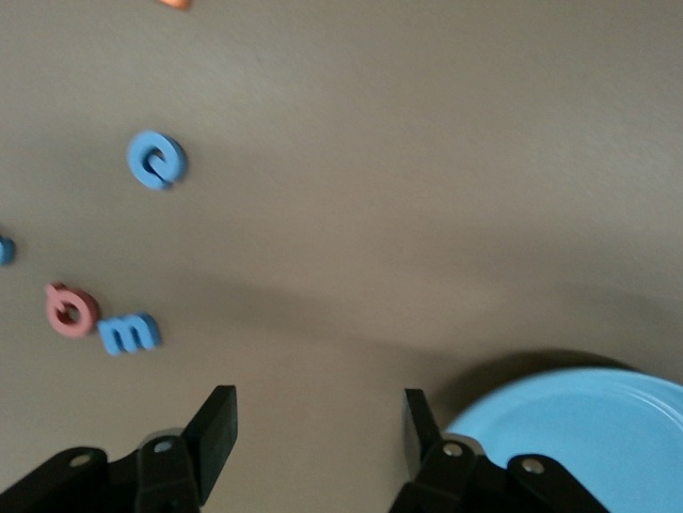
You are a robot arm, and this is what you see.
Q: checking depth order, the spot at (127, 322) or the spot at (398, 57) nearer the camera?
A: It's the spot at (398, 57).
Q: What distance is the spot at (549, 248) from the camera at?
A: It's about 9.2 inches away.
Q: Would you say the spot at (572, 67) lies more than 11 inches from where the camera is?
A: nope
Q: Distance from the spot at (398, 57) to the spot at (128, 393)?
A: I get 11.2 inches.
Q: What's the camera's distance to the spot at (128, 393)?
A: About 11.5 inches from the camera.
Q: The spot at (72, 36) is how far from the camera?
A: Its depth is about 9.5 inches.
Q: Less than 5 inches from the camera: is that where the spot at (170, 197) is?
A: nope
